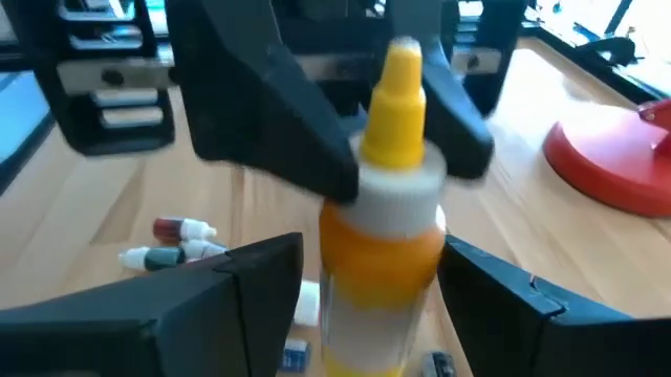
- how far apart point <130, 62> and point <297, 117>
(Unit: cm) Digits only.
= 7.8
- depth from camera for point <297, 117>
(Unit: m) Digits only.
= 0.074
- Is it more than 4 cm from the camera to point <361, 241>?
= Yes.
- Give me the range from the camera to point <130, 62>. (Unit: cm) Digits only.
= 11.4
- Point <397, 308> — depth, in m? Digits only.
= 0.091
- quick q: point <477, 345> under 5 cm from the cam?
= No.
